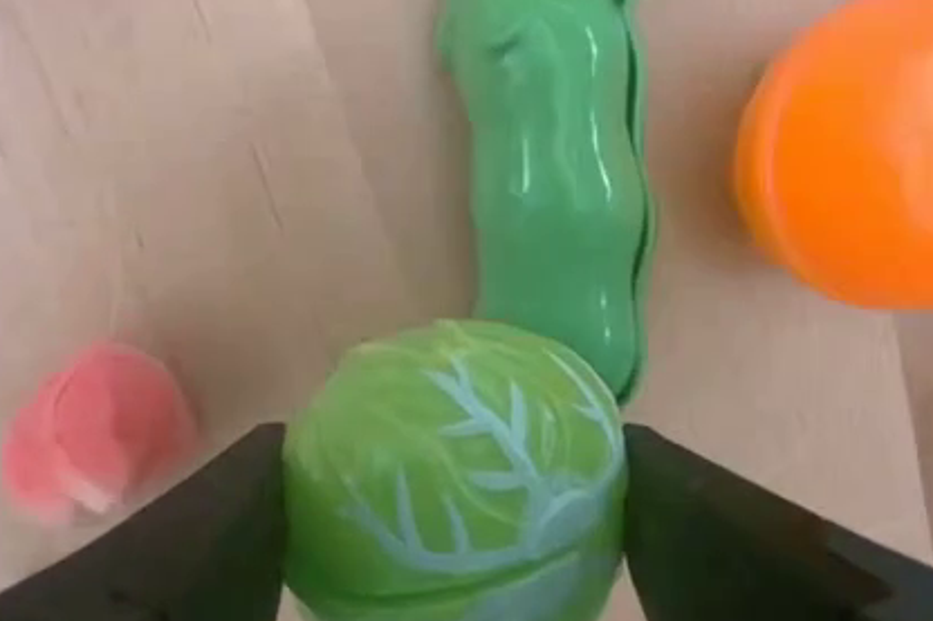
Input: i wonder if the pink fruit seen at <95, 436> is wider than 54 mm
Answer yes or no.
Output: No.
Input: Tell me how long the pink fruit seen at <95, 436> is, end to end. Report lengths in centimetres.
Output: Lengthwise, the pink fruit seen at <95, 436> comes in at around 3.6 cm.
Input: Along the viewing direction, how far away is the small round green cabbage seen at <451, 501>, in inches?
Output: The small round green cabbage seen at <451, 501> is at a depth of 3.4 in.
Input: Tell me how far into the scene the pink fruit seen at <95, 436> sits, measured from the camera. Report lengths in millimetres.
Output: The distance between the lens and the pink fruit seen at <95, 436> is 117 mm.
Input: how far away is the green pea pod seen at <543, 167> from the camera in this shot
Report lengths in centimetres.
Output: The depth of the green pea pod seen at <543, 167> is 11.3 cm.
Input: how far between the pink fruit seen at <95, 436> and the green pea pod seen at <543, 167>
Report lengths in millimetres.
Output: The real-world distance between the pink fruit seen at <95, 436> and the green pea pod seen at <543, 167> is approximately 83 mm.
